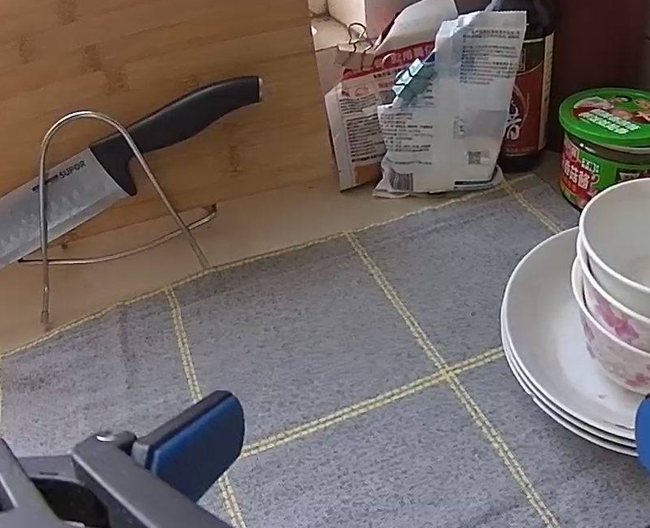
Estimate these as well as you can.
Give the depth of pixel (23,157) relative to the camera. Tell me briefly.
40.8 cm from the camera.
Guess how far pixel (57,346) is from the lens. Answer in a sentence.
It's roughly 42.0 cm from the lens.
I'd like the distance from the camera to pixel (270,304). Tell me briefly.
About 43.1 cm from the camera.
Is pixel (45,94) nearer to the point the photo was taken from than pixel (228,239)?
Yep.
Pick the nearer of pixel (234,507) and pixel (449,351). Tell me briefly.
Pixel (234,507), I think.
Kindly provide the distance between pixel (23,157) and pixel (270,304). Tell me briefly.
Somewhere around 21.9 cm.
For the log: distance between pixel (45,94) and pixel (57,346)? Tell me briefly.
Straight line: 18.3 cm.
